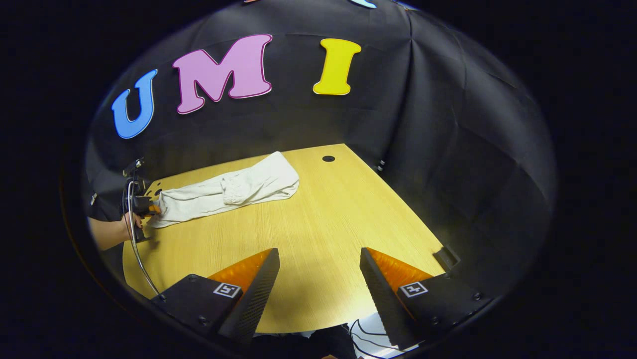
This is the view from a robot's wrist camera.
Q: How far away from the viewer does the surface at (x=306, y=149) sit, in centimetres? Number only.
A: 78.1
Q: Given the surface at (x=313, y=207) and the surface at (x=429, y=263), return the one closer to the camera.
A: surface at (x=429, y=263)
Q: Which is nearer to the camera, would you say: the surface at (x=305, y=163) or the surface at (x=366, y=298)?
A: surface at (x=366, y=298)
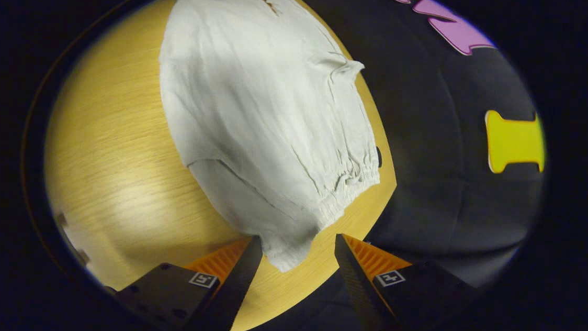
Q: How far away from the viewer does the surface at (x=256, y=101) sit, in centimetres? Number only.
A: 14.7
Q: Given the surface at (x=422, y=196) and the gathered waist located at (x=346, y=192), return the one closer to the camera.
A: gathered waist located at (x=346, y=192)
Q: Which is nearer to the camera, would you say: the surface at (x=371, y=190) or the surface at (x=306, y=127)?
A: surface at (x=306, y=127)
